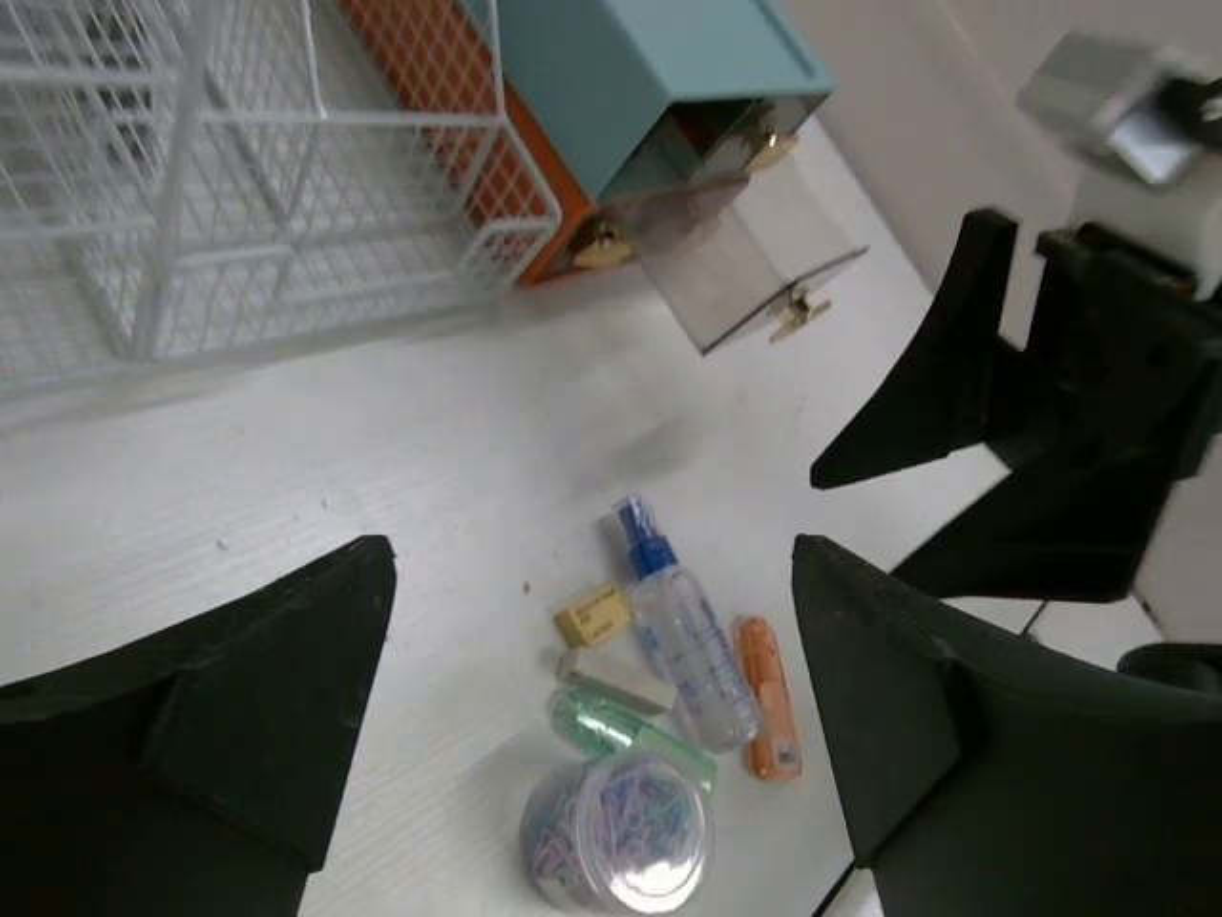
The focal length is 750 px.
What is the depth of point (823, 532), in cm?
49.2
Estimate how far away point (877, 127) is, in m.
0.737
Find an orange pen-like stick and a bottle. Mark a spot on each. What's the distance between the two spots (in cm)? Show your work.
Orange pen-like stick: pixel (774, 755), depth ≈ 37.5 cm
Bottle: pixel (676, 625), depth ≈ 36.6 cm
Gap across the image ≈ 8.4 cm
Depth gap = 37.5 - 36.6 = 0.9 cm
Total distance = √(gap across the image² + depth gap²) = √(8.4² + 0.9²) = 8.4 cm
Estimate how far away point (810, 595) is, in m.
0.136
